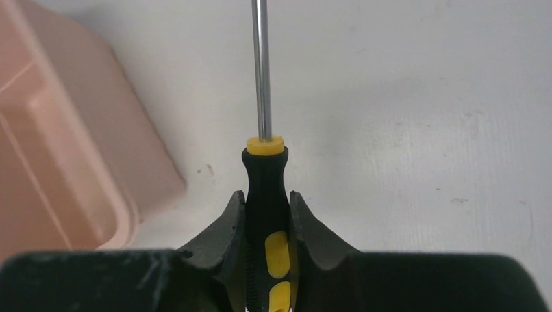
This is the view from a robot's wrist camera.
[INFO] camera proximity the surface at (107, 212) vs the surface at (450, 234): the surface at (450, 234)
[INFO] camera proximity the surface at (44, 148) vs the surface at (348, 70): the surface at (348, 70)
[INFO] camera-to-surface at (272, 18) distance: 352 millimetres
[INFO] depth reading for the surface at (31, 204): 378 millimetres
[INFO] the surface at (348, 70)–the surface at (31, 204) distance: 434 millimetres
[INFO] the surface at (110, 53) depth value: 384 millimetres
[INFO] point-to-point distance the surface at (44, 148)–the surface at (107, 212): 133 millimetres
